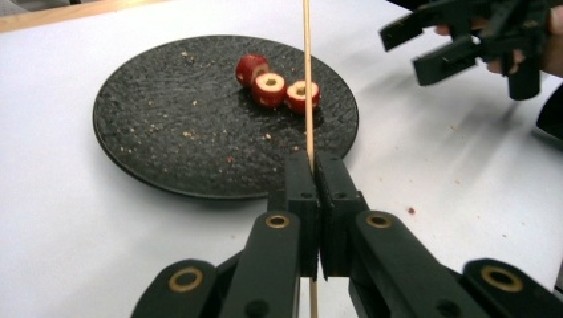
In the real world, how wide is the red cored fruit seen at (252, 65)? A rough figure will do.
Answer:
Approximately 3 cm.
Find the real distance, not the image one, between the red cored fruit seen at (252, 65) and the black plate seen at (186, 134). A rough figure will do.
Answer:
It comes to 8 cm.
